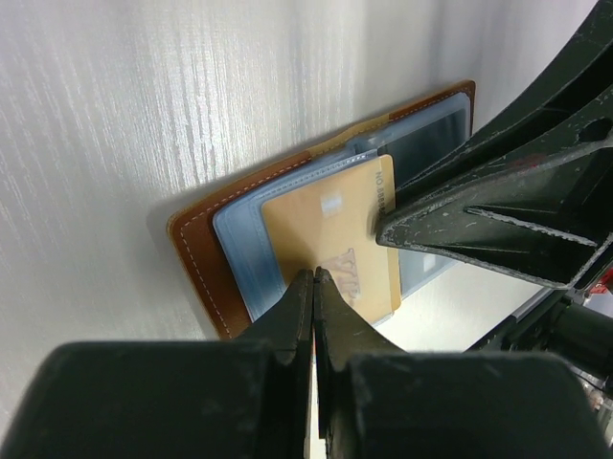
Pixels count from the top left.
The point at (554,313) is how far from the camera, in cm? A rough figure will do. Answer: 39 cm.
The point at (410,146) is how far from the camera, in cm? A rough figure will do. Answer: 16 cm.
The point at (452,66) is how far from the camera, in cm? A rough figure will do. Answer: 18 cm.
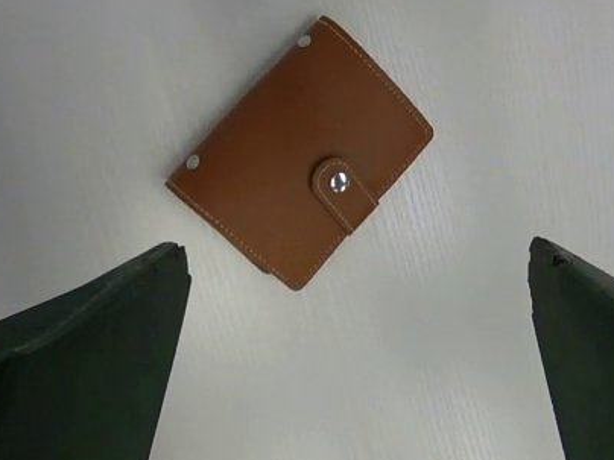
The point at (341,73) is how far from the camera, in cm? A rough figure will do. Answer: 26 cm.
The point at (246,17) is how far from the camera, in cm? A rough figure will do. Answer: 26 cm.
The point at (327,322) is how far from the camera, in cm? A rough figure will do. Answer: 31 cm.
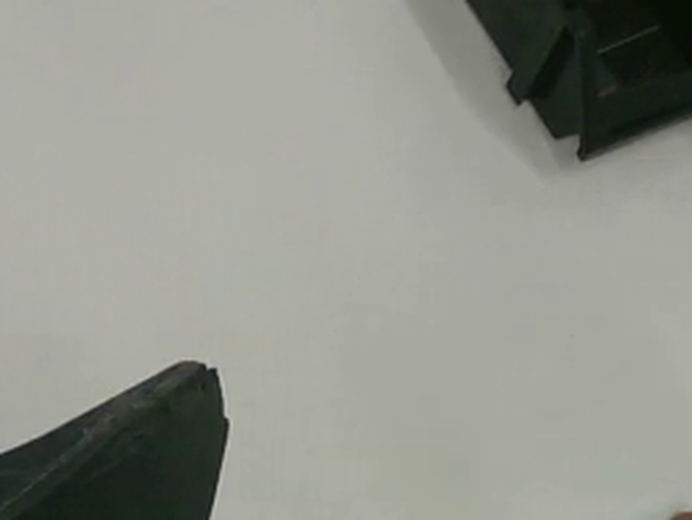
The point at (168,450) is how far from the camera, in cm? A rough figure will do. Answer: 13 cm.
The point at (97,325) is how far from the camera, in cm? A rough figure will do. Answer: 44 cm.
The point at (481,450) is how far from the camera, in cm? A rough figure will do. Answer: 44 cm.
